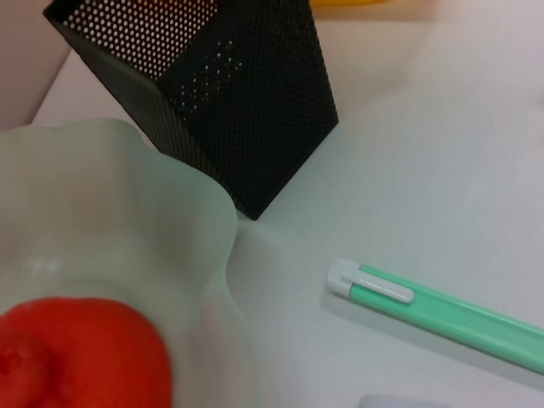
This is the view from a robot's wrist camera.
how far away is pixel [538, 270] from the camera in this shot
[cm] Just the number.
21
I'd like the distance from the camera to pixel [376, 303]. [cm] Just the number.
22
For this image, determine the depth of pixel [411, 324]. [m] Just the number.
0.22
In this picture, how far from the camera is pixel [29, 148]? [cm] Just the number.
25
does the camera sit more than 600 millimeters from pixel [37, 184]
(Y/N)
N.
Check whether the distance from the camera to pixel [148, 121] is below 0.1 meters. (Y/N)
N.
